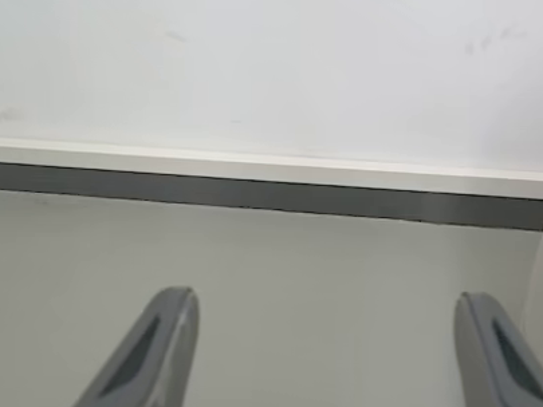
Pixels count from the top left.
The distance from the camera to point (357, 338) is 59.3 centimetres.
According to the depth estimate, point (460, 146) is 64.7 centimetres from the camera.
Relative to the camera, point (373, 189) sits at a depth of 69.2 centimetres.
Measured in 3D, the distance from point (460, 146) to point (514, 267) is 13.4 centimetres.
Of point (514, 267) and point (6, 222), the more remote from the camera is point (6, 222).
